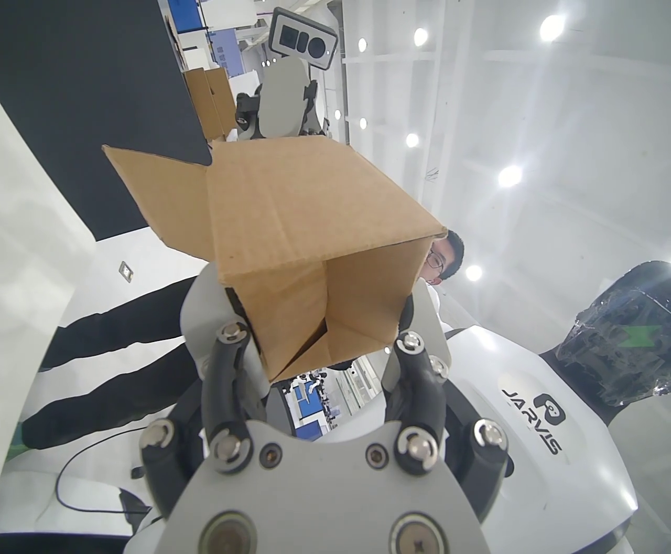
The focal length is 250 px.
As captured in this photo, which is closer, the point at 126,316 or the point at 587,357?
the point at 587,357

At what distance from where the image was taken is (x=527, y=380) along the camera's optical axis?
0.279m

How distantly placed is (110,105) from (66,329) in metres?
0.771

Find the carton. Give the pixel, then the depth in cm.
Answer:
[304,221], 9.2 cm

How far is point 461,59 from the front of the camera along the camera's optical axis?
10.206 feet

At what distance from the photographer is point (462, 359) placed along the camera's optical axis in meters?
0.319

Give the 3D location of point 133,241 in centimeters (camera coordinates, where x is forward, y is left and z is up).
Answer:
(193.6, 154.7, 31.1)

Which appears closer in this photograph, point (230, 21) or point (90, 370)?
point (90, 370)

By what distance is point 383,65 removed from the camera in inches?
167.59

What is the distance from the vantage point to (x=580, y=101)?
2282 mm

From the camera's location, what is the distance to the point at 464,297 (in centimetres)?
483.1

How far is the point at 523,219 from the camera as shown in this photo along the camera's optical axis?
3299 mm

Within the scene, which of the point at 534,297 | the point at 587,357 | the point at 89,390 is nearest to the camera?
the point at 587,357

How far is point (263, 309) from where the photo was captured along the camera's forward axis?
0.094m

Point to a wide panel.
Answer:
(158,194)

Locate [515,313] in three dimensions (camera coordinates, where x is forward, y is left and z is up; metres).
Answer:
(4.035, -3.104, -0.559)

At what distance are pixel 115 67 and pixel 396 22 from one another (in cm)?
489.7

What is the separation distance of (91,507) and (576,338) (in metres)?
1.115

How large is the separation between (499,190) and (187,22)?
5.833 metres
